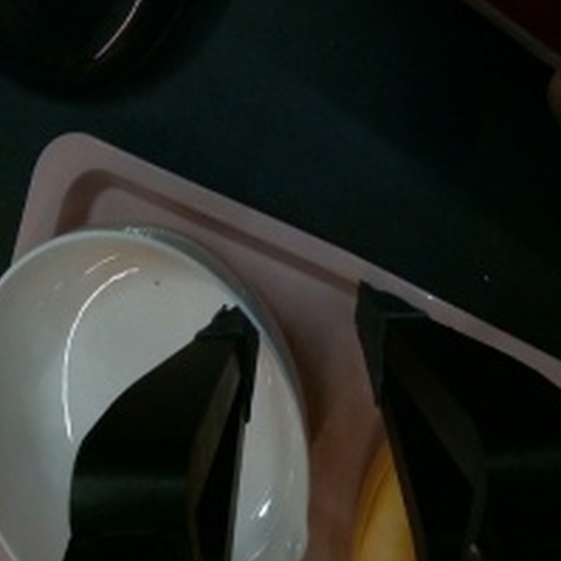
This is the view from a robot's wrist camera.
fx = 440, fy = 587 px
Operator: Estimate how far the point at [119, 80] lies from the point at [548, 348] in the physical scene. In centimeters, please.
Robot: 18.2 centimeters.
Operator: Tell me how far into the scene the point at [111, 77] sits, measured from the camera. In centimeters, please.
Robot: 16.8 centimeters.
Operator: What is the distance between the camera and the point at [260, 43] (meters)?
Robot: 0.161 meters.
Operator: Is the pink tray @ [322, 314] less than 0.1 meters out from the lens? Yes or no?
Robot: No.
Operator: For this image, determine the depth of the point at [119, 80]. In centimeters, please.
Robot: 17.0 centimeters.
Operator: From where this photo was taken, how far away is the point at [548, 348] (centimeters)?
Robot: 16.8 centimeters.
